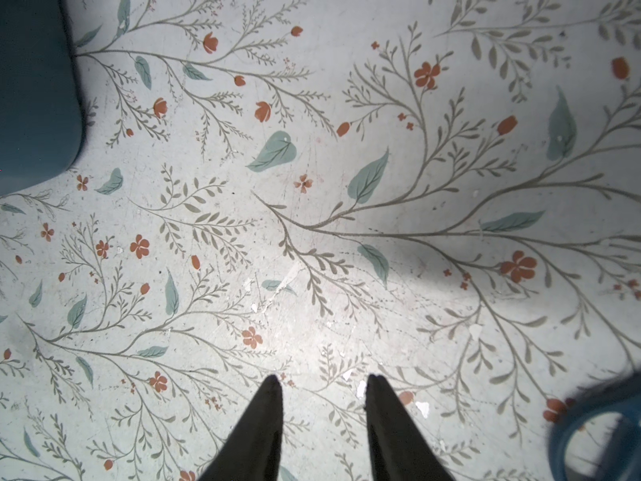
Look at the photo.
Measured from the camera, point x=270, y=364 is 18 cm away.
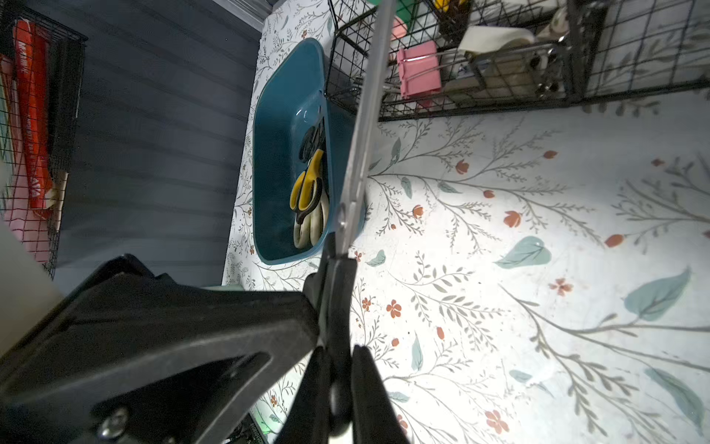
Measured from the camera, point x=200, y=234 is 58 cm away.
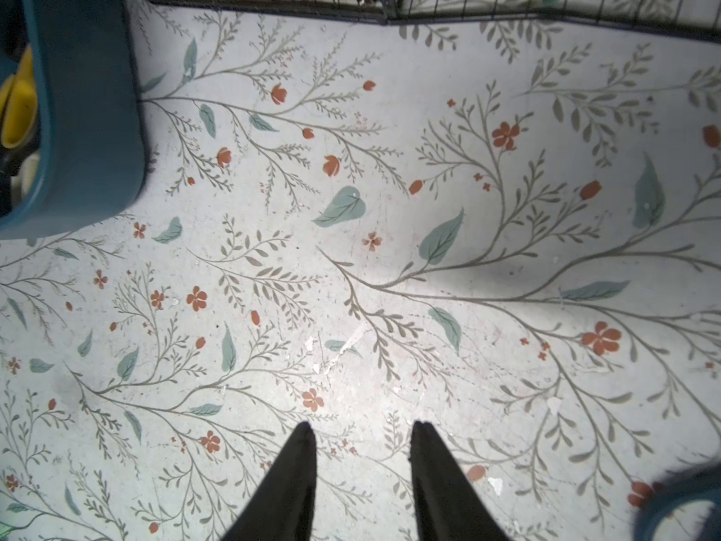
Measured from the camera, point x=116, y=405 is 25 cm away.
